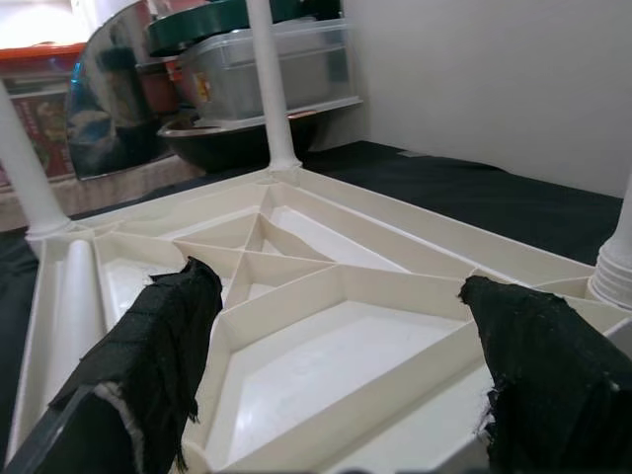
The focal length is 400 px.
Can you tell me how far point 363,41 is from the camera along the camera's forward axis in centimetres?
75.9

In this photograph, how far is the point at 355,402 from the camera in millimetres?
175

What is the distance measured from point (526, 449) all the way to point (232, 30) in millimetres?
768

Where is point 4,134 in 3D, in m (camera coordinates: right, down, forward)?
(-0.338, -0.109, 0.429)

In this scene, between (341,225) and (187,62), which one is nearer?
(341,225)

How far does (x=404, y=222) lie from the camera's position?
0.368 meters

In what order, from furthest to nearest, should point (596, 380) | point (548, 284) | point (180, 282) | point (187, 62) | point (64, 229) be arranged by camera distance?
point (187, 62) → point (64, 229) → point (548, 284) → point (180, 282) → point (596, 380)

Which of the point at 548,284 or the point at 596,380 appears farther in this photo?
the point at 548,284

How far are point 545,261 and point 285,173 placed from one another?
1.302ft

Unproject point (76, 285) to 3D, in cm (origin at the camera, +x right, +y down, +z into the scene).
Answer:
(-21.8, 4.3, 35.7)

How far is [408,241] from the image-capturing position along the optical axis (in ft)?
1.085

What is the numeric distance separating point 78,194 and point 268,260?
82.0 centimetres

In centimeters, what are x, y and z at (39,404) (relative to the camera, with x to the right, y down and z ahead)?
(-15.2, 9.0, 21.6)

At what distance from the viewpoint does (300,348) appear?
24.7 centimetres

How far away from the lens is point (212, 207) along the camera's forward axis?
0.525 meters

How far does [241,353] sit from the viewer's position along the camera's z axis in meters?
0.248

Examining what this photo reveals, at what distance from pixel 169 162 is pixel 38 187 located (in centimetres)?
57.1

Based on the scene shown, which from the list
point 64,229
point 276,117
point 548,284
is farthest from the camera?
point 276,117

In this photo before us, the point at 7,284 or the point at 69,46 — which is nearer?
the point at 7,284

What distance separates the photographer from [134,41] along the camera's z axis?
3.193 feet

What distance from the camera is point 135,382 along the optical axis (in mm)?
61

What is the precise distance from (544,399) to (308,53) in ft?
2.475

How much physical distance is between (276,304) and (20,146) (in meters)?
0.376
